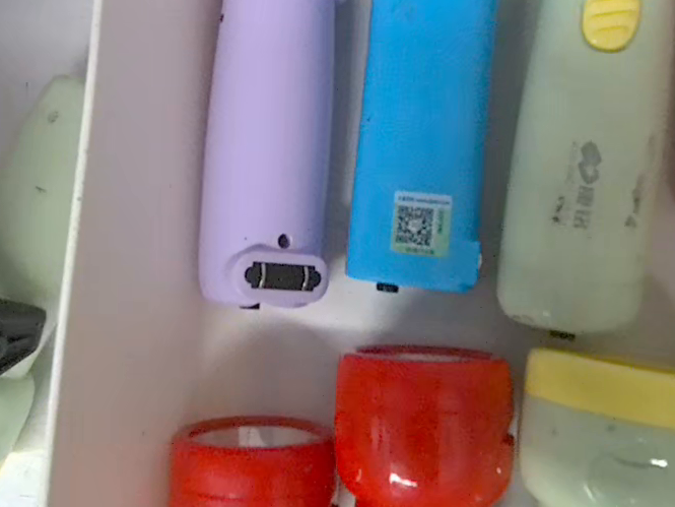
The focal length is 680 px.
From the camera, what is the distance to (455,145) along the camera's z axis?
17.8 cm

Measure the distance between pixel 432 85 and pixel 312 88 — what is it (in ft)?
0.114

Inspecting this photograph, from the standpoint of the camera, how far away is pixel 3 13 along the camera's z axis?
0.257m

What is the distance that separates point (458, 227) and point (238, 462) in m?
0.078

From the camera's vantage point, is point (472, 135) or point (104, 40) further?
point (472, 135)

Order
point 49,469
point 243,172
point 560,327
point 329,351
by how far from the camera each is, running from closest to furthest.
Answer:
1. point 49,469
2. point 560,327
3. point 243,172
4. point 329,351

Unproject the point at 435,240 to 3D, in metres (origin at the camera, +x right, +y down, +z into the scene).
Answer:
(0.026, -0.004, 0.178)

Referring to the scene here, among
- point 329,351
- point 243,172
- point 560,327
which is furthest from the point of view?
point 329,351

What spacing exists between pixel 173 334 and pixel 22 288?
50 millimetres

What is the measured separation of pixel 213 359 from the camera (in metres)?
0.210

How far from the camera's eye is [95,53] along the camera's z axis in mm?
153

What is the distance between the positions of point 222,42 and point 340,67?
36 millimetres

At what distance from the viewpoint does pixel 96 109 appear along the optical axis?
15.3cm

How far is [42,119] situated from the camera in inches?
8.15

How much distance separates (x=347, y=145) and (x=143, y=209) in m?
0.063

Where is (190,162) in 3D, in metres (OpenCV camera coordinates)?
(-0.043, -0.025, 0.197)

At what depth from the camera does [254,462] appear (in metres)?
0.171

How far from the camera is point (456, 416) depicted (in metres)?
0.162

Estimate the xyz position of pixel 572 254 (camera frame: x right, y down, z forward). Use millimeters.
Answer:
(56, 0, 163)

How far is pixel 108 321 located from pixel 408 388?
0.072 meters

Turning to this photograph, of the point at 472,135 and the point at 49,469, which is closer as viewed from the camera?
the point at 49,469

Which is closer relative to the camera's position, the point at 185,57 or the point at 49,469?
the point at 49,469

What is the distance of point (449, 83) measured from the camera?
0.583ft
